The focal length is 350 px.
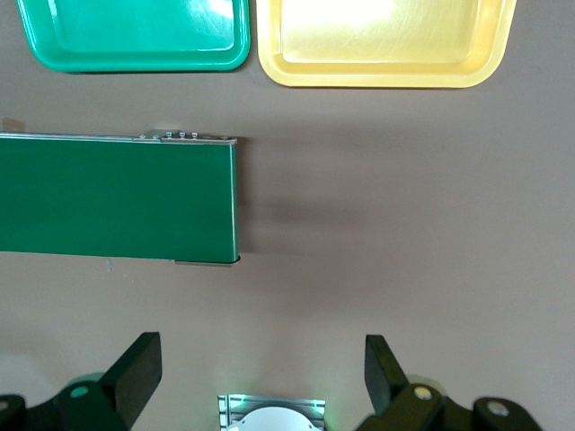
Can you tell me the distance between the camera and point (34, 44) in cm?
39.1

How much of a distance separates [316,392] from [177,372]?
0.253 meters

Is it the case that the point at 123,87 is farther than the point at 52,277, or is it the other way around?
the point at 52,277

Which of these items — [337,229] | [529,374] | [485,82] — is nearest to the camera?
[485,82]

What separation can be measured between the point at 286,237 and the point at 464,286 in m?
0.278

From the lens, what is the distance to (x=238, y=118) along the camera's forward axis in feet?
1.433

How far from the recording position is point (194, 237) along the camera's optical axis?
0.428 m

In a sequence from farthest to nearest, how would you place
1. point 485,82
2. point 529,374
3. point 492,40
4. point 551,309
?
point 529,374 → point 551,309 → point 485,82 → point 492,40

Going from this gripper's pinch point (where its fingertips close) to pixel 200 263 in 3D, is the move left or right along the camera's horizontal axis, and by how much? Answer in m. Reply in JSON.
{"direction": "left", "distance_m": 0.104}

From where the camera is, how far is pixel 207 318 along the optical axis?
56.7 cm

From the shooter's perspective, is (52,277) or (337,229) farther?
(52,277)

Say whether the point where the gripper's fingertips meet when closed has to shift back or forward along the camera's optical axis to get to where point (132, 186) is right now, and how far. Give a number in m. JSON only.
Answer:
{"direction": "forward", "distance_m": 0.240}

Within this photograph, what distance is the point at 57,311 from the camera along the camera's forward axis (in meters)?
0.578

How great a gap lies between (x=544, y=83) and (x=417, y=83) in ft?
0.513

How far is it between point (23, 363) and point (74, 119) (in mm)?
482

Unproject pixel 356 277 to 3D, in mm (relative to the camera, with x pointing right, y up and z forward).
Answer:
(100, -90, 521)

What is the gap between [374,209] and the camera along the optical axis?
47.6cm

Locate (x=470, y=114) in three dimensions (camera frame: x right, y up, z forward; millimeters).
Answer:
(220, 125, 421)

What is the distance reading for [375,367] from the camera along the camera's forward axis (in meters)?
0.131

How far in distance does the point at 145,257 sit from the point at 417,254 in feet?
1.220

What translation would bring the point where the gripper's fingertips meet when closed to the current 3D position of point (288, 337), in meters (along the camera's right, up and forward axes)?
(0.009, -0.139, 0.411)

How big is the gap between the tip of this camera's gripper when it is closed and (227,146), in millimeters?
266

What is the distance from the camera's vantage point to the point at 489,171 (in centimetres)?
44.8

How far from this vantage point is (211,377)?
621 mm

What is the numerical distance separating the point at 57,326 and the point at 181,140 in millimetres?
443

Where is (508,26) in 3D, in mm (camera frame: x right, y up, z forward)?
(231, 201, 363)
